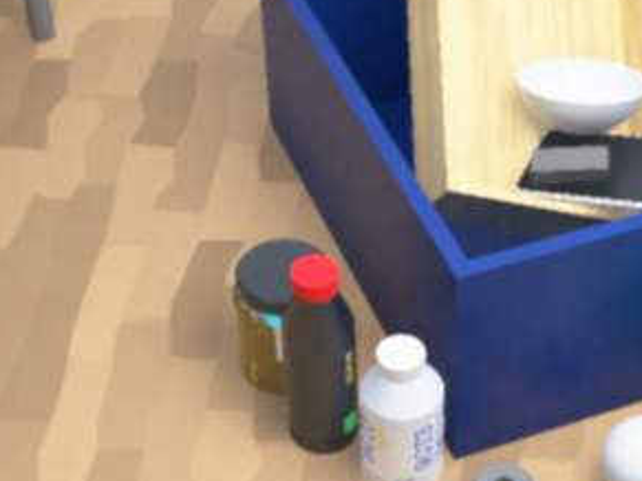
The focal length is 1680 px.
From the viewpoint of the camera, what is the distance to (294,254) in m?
1.156

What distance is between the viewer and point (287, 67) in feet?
4.282

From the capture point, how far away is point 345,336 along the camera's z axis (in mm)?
1081

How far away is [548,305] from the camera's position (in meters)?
1.067

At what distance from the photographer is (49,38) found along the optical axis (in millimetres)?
1520
